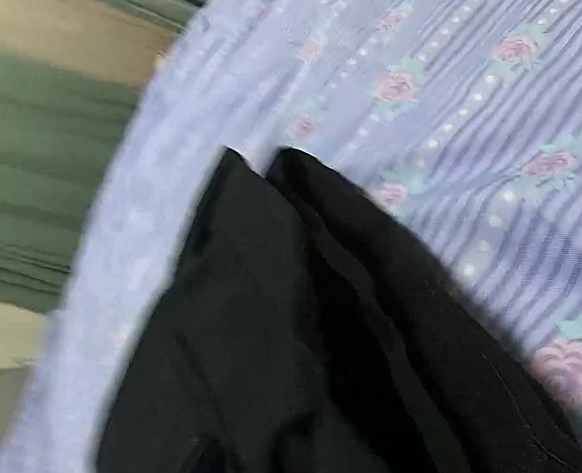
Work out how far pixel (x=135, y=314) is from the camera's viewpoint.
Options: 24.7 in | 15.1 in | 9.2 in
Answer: 15.1 in
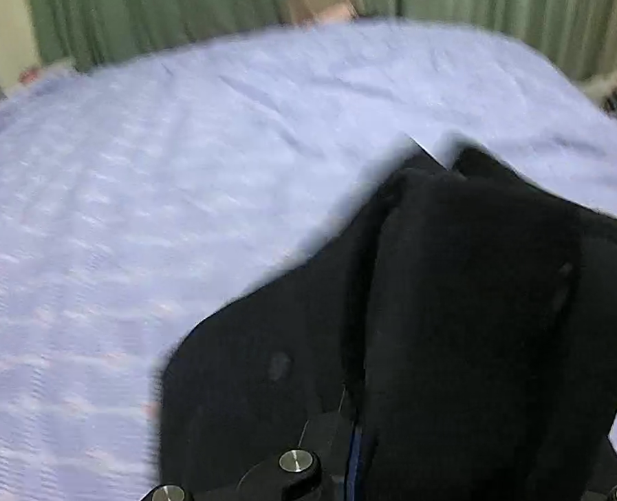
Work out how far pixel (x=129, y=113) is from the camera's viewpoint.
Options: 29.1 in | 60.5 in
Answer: 29.1 in
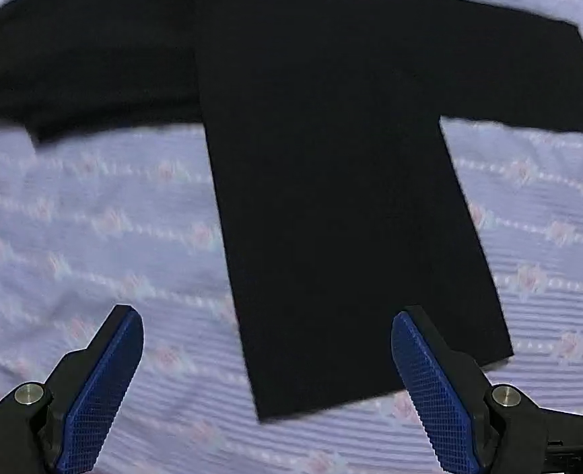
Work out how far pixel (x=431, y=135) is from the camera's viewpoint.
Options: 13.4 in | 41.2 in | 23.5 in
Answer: 13.4 in
